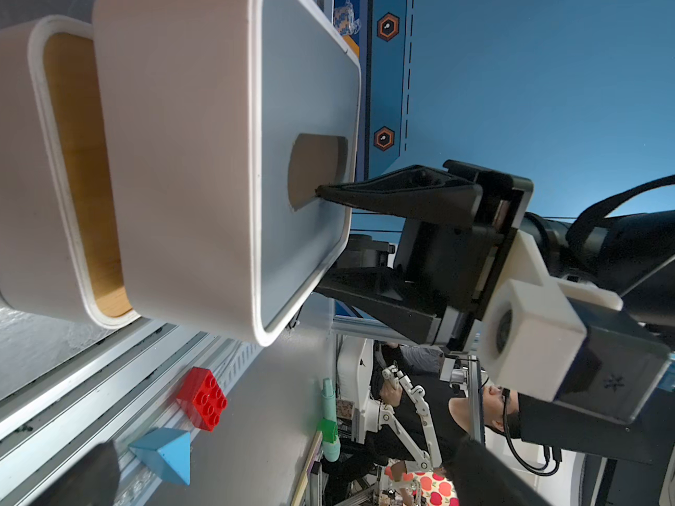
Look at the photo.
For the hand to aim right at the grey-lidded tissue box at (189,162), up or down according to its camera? up
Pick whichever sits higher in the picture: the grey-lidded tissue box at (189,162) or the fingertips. the grey-lidded tissue box at (189,162)
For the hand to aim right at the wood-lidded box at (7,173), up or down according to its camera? up
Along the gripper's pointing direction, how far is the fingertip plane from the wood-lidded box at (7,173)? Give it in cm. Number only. 8.2
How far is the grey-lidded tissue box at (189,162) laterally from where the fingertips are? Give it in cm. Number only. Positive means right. -3.3
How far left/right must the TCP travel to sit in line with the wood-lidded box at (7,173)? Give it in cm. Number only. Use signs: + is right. -11.6
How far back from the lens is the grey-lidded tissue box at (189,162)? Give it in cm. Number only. 11.4
